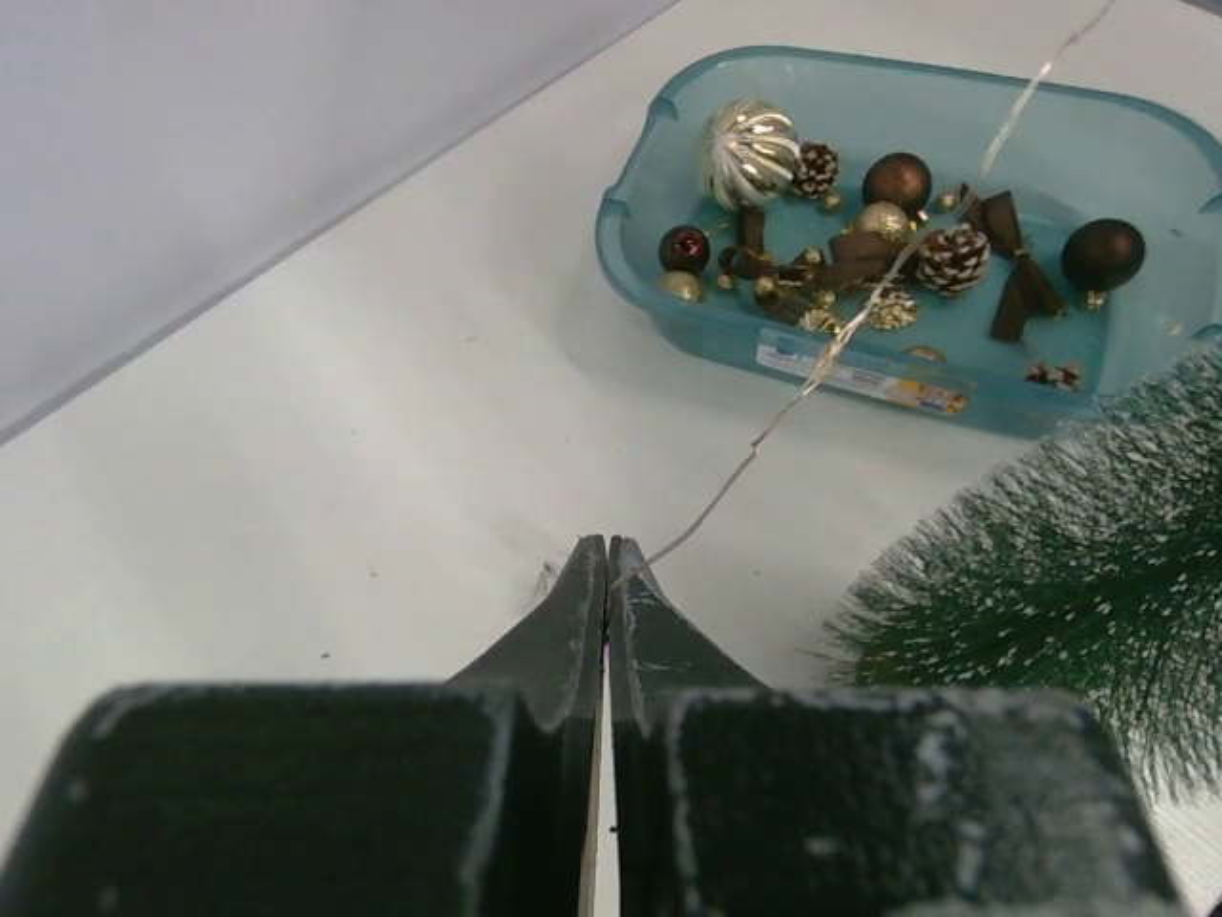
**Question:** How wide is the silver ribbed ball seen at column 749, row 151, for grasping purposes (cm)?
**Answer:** 7.1 centimeters

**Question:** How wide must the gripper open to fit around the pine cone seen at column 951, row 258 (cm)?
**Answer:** 4.5 centimeters

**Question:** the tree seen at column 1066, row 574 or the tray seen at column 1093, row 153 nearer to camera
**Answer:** the tree

